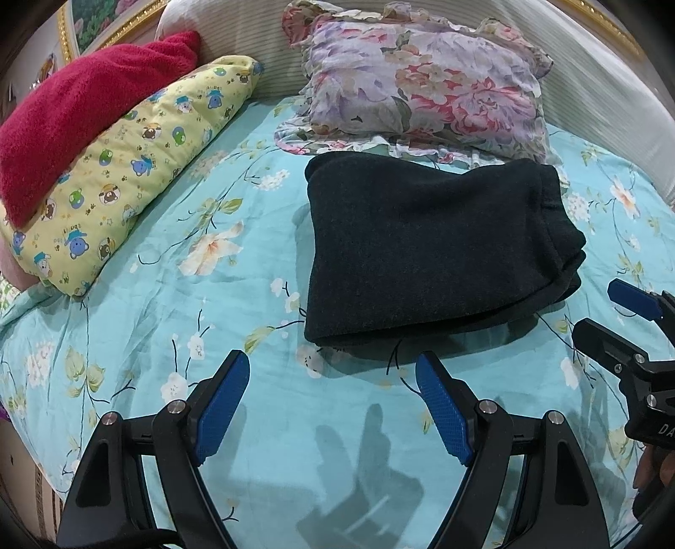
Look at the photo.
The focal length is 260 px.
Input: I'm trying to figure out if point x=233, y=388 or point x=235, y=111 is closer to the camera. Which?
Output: Point x=233, y=388
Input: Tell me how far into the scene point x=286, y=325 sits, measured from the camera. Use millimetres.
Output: 196 mm
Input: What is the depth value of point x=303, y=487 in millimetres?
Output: 130 mm
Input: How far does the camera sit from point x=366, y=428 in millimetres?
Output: 151 mm
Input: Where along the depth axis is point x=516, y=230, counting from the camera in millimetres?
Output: 152 mm
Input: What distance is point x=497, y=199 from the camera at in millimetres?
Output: 158 mm
